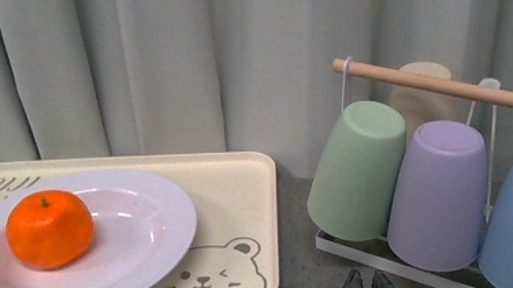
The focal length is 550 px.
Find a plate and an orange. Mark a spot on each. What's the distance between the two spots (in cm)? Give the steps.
Plate: pixel (144, 213), depth ≈ 58.0 cm
Orange: pixel (49, 227), depth ≈ 49.0 cm
Difference across the image ≈ 5.9 cm
Depth difference = 58.0 − 49.0 = 9.0 cm
Straight-line distance = √(difference across the image² + depth difference²) = √(5.9² + 9.0²) = 10.8 cm
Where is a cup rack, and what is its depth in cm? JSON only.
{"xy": [465, 284], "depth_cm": 48.8}
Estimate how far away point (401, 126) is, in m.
0.44
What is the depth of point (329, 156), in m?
0.46
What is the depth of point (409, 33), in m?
0.60
